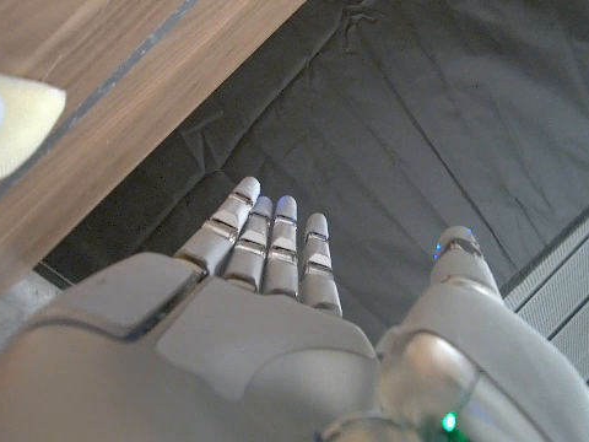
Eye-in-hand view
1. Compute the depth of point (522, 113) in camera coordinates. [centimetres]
The camera is 64.4 cm from point (522, 113).
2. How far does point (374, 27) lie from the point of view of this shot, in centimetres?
Point (374, 27) sits about 57.6 cm away.
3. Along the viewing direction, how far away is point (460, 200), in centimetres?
Approximately 66.9 cm.
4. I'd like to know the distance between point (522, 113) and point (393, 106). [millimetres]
Best guess: 335 mm.
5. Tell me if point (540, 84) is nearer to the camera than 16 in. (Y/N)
N
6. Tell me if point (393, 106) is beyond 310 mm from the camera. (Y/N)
Y
